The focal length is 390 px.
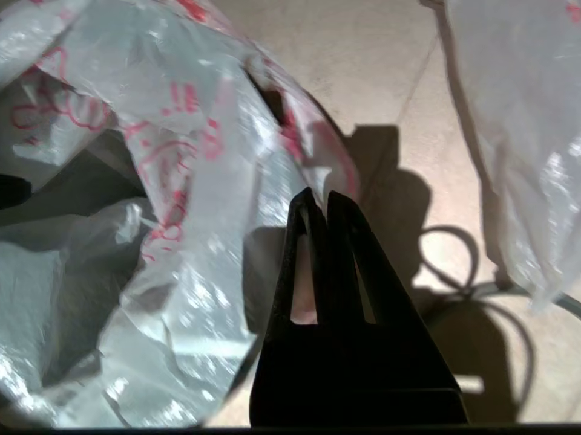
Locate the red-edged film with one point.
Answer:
(318, 196)

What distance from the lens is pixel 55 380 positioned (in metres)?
0.230

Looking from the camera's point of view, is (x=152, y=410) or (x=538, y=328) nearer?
(x=152, y=410)

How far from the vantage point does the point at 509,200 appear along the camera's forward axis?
0.336 meters

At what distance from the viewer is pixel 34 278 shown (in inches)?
9.37

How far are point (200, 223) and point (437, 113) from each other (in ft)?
1.132

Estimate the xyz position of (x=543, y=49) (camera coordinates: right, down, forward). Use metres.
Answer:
(0.205, -0.136, 0.311)

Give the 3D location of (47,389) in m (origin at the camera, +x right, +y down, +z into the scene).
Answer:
(-0.141, 0.100, 0.225)

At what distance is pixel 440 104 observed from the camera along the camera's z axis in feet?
1.426

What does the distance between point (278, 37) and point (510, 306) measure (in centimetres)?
41.1

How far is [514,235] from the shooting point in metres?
0.333

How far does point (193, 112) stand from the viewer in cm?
20.0

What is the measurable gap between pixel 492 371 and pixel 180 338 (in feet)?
1.266

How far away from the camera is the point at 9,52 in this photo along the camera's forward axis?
0.682 ft

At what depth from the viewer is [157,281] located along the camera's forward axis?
7.91 inches

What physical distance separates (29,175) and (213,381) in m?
0.193

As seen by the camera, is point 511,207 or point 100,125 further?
point 511,207

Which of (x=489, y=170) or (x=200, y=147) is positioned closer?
(x=200, y=147)
